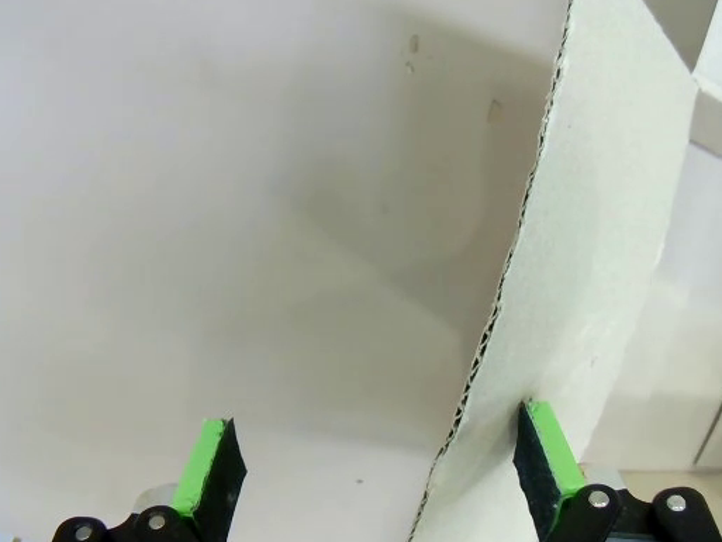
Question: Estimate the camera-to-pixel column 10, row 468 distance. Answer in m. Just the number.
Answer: 0.300

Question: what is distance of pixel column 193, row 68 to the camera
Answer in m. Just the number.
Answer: 0.251

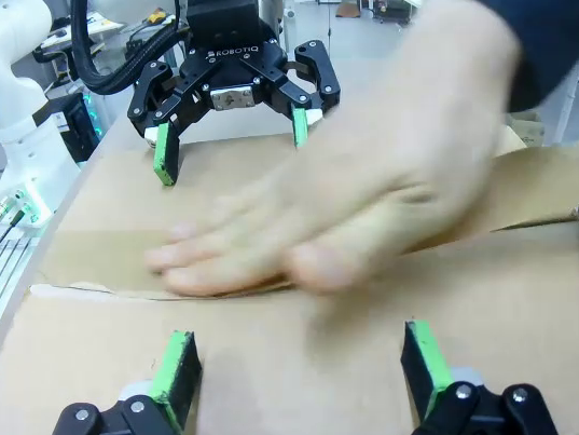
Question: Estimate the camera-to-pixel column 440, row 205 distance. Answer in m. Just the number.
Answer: 0.143

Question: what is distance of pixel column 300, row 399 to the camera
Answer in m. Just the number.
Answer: 0.130

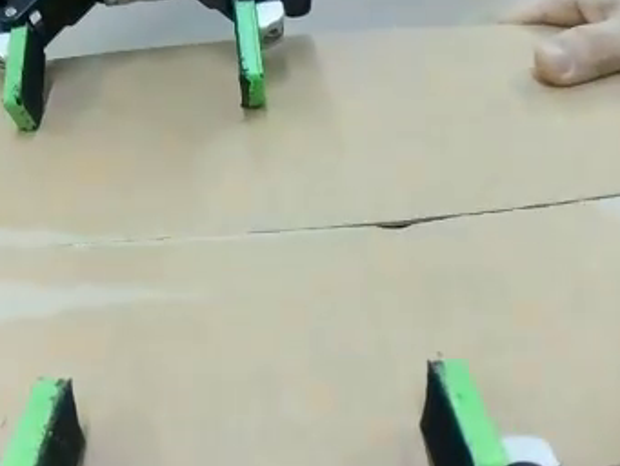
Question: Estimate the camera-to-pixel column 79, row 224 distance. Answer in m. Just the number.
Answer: 0.207

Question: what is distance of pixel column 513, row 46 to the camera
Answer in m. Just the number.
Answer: 0.286

